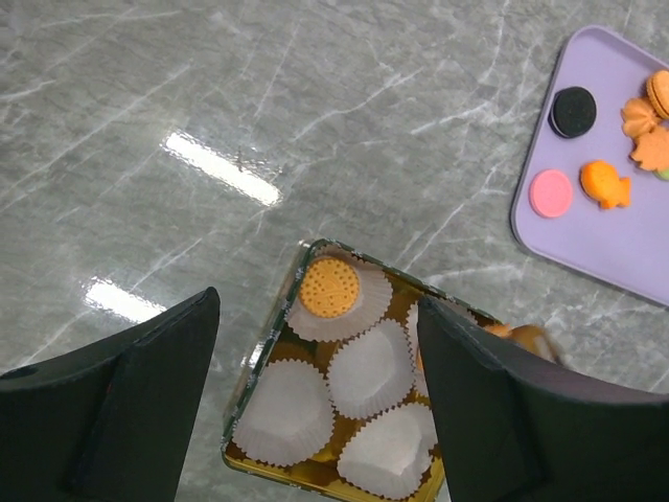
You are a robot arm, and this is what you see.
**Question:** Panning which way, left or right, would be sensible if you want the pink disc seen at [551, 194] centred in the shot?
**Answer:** right

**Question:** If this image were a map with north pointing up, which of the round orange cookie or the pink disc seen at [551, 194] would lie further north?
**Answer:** the pink disc

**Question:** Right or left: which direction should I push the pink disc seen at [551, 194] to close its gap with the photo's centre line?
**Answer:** left

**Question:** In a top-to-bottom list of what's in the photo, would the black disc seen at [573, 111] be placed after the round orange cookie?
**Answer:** no

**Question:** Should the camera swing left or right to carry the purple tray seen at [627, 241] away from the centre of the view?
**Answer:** left

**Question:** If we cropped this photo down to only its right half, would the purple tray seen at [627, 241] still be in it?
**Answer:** yes

